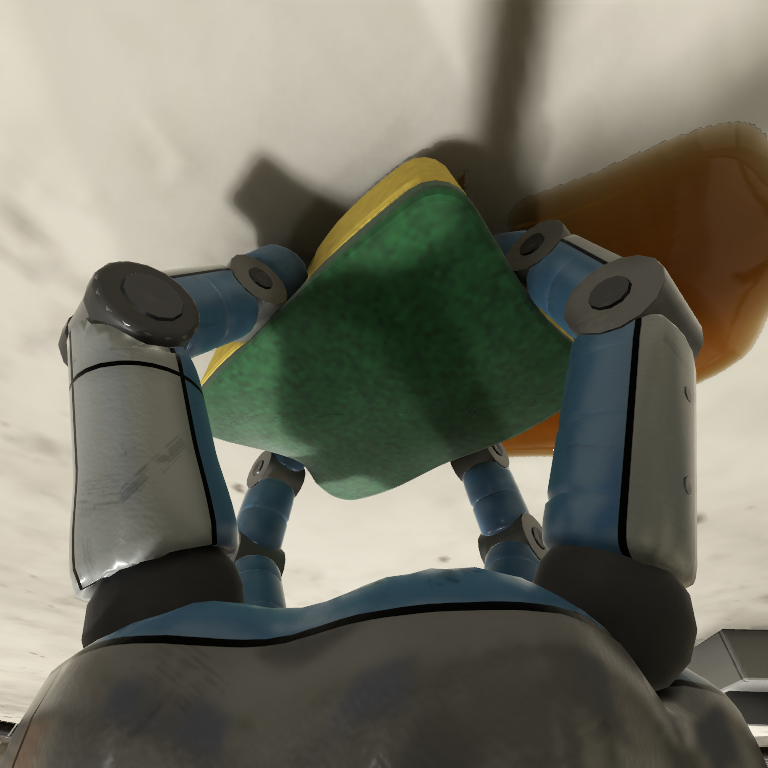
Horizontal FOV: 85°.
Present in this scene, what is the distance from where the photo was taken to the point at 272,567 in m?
0.110

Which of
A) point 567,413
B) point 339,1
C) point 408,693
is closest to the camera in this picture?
point 408,693

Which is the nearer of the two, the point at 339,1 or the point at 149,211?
the point at 339,1

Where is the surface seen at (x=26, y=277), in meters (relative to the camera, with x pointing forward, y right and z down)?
(0.122, -0.104, -0.031)

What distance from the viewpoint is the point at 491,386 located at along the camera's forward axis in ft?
0.315

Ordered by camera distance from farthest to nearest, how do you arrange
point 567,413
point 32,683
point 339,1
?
point 32,683 > point 339,1 > point 567,413

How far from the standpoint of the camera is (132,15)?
0.081 metres

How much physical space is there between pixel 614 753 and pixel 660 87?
111 millimetres

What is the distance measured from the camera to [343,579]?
26.2 cm

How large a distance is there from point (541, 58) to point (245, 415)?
0.338 feet

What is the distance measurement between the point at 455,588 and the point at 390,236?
2.34 inches

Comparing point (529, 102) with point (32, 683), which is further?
point (32, 683)

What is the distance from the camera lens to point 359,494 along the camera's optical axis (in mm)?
138

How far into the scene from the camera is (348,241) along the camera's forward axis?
0.262ft

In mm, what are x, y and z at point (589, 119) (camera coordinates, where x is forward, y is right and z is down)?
(89, 44, -57)

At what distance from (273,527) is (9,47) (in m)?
0.123

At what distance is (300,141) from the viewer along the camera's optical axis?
0.095 m

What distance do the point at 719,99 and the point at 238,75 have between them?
10.0cm

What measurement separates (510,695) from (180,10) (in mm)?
116

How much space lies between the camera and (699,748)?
0.126 feet

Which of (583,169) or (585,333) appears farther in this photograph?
(583,169)

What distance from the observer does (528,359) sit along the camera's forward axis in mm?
92

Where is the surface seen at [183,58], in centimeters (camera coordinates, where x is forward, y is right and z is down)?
(8.5, -4.1, -6.6)
